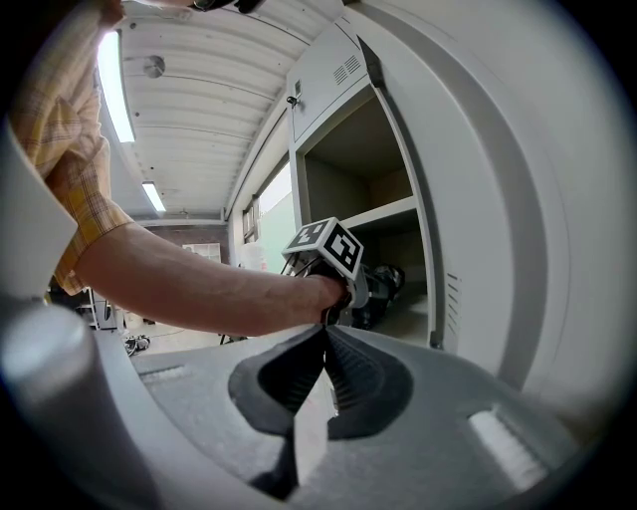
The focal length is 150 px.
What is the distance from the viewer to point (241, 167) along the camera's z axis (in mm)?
2238

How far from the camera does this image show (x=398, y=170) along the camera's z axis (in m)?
0.525

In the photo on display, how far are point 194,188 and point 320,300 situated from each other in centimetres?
390.4

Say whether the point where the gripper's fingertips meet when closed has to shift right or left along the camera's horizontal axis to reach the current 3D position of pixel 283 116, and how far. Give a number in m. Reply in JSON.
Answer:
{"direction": "left", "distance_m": 0.399}

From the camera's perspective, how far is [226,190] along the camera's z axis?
3044 millimetres

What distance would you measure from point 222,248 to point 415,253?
4.626 m

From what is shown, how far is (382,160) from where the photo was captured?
452mm

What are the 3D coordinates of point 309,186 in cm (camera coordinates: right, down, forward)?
(-2.9, -17.0, 36.7)

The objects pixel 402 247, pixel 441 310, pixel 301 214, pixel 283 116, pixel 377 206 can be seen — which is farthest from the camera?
pixel 283 116

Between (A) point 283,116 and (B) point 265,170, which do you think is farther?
(B) point 265,170

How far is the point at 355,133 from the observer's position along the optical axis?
1.000 feet

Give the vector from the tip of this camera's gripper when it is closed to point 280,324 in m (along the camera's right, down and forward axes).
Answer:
(-0.032, 0.017, 0.030)

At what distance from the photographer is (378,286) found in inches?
10.04

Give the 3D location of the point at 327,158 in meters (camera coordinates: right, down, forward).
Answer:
(0.023, -0.280, 0.405)

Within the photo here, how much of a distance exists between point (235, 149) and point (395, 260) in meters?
2.707

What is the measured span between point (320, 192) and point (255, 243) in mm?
1161

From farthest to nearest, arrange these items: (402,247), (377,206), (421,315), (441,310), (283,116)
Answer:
(283,116) → (377,206) → (402,247) → (421,315) → (441,310)

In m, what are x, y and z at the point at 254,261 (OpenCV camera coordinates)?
(-0.609, 0.079, 1.324)

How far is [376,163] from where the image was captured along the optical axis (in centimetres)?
47.2

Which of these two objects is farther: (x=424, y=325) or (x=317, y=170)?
(x=317, y=170)

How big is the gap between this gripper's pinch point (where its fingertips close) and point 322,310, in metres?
0.059

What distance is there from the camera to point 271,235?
2.429 m

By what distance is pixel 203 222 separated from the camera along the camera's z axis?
3.542 meters

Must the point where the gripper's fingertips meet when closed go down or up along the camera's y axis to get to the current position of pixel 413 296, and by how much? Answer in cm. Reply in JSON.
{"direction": "down", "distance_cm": 7.0}

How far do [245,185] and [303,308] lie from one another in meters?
3.052

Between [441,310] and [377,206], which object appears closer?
[441,310]

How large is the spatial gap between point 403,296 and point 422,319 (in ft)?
0.592
